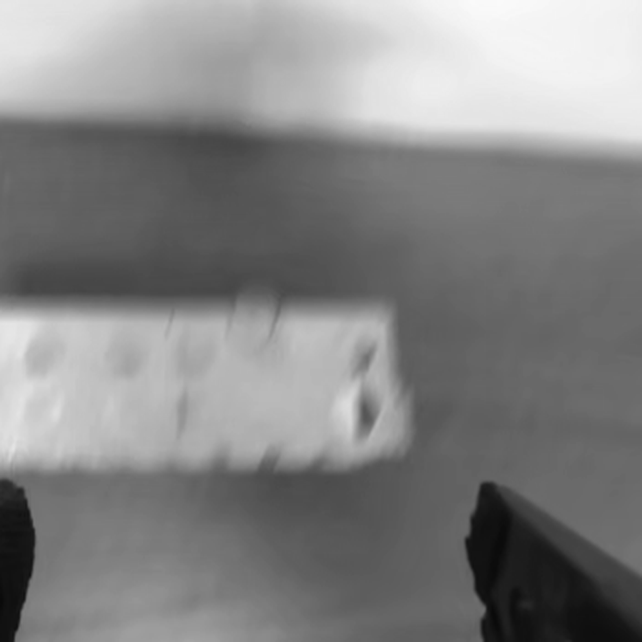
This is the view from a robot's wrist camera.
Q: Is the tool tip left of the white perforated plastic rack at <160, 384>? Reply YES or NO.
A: NO
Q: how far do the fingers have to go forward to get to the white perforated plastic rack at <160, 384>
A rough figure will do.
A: 12 cm
